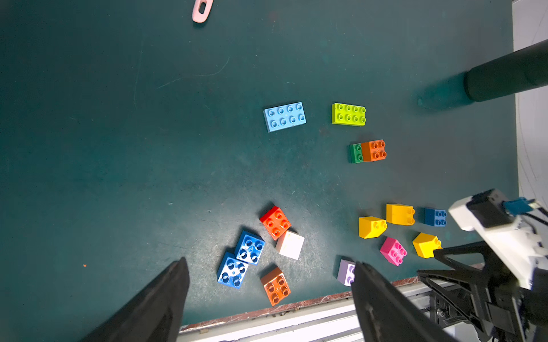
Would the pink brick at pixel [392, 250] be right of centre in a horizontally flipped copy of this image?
no
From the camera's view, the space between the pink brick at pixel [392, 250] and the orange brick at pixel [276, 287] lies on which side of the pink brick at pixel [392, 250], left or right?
left
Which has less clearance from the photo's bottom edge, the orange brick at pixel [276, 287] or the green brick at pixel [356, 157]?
the orange brick
